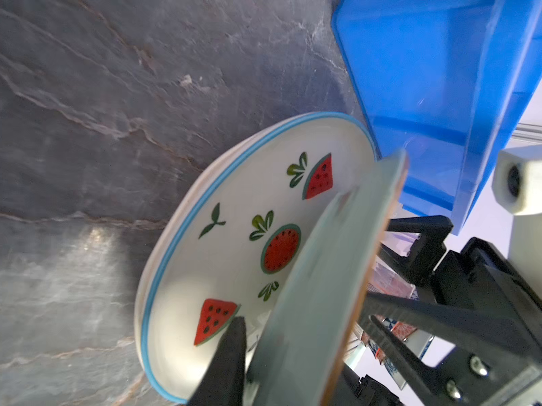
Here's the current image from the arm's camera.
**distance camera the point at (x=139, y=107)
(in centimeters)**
approx. 9.5 centimeters

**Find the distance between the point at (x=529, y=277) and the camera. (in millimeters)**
approx. 151 millimeters

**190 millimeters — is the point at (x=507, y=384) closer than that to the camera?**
yes

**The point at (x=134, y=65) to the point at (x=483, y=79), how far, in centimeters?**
approx. 16.3 centimeters

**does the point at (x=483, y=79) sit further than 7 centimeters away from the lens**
yes

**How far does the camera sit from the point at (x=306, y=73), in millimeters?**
approx. 154 millimeters

